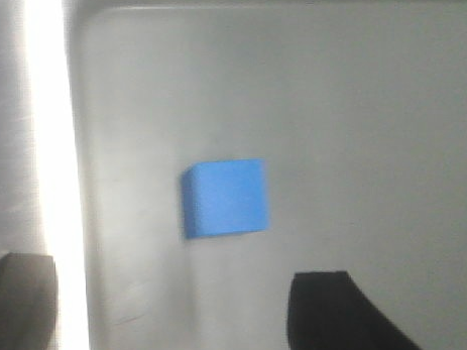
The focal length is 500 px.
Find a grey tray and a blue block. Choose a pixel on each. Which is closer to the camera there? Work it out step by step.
Grey tray: pixel (364, 89), depth ≈ 30.2 cm
Blue block: pixel (223, 192), depth ≈ 23.2 cm
Compare the depths: 23.2 < 30.2
Answer: blue block
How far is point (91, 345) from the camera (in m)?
0.242
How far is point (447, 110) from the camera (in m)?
0.317
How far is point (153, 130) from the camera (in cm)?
26.6
